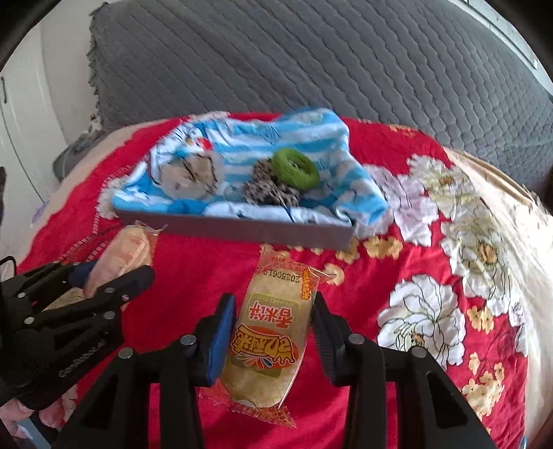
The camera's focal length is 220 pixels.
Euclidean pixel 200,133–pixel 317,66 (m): 0.361
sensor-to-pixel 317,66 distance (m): 0.449
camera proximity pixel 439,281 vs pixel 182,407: pixel 182,407
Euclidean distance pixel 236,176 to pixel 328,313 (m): 0.254
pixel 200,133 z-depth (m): 0.363
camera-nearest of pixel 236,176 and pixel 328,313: pixel 328,313
